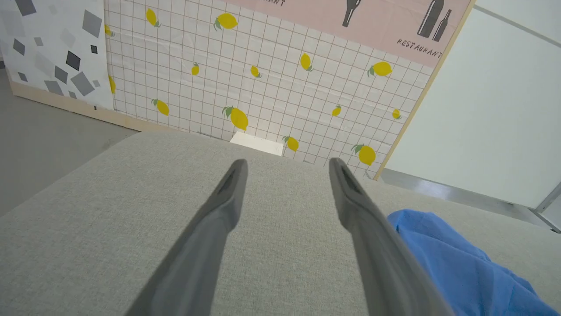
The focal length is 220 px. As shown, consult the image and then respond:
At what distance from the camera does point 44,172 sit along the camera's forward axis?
2.243 ft

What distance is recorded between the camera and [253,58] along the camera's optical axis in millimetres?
798

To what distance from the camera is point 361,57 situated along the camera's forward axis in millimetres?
767

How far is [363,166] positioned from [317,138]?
253mm

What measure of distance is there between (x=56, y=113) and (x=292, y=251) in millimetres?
1311

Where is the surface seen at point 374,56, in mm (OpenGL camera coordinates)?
(349, 334, -761)

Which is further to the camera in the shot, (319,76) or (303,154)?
(303,154)

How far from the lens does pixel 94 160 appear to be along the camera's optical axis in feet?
1.06

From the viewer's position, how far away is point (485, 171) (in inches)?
44.03

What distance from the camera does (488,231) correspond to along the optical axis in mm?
379

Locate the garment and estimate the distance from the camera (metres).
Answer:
(460, 263), 0.215 metres

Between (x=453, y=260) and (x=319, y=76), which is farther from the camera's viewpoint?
(x=319, y=76)

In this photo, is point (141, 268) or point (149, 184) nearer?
point (141, 268)

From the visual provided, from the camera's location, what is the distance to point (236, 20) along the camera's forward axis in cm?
74.2

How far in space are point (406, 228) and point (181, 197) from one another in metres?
0.30

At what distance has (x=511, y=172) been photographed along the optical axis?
1108 millimetres

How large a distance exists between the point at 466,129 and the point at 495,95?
0.19 metres

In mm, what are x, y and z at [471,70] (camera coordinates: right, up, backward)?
(852, 347, -899)
